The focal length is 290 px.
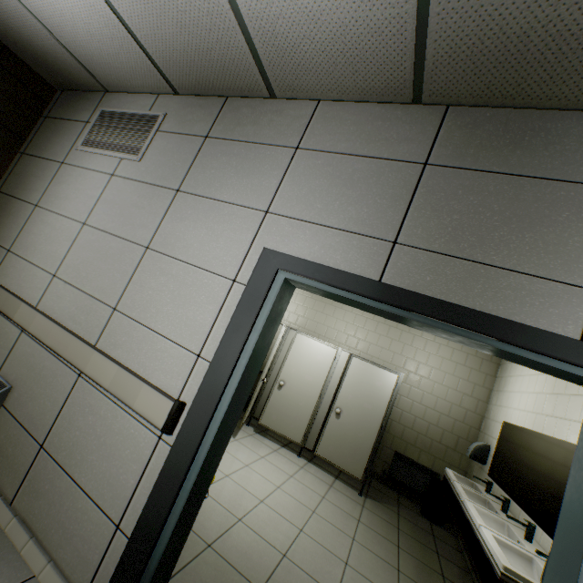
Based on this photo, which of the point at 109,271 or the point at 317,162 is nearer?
the point at 317,162

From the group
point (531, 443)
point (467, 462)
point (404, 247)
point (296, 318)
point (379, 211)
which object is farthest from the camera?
point (296, 318)

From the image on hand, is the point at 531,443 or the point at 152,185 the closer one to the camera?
the point at 152,185

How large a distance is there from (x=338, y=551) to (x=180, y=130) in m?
4.22

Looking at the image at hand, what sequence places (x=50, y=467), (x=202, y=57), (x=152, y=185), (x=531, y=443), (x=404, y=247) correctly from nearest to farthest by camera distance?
(x=404, y=247) → (x=50, y=467) → (x=202, y=57) → (x=152, y=185) → (x=531, y=443)

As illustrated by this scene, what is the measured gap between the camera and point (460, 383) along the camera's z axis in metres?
5.49

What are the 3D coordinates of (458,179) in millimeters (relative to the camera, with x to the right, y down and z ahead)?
(866, -578, 1511)

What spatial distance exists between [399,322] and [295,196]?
974mm

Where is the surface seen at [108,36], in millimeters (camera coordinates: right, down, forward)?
(-1387, -1933, 2213)

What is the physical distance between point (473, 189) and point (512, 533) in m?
3.10

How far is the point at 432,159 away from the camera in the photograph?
1.59 m

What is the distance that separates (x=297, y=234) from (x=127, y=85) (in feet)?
7.89

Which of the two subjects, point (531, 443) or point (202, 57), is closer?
point (202, 57)

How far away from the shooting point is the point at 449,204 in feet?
4.89

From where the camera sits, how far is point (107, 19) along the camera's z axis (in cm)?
206

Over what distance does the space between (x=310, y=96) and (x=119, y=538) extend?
9.37 ft

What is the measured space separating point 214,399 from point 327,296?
2.78 feet

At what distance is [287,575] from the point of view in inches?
93.4

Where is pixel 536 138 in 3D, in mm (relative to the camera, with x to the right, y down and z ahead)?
(1214, -754, 1441)

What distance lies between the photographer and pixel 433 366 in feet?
18.7

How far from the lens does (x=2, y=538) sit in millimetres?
1734

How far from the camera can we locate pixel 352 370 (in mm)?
5051

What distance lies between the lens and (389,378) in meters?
4.82
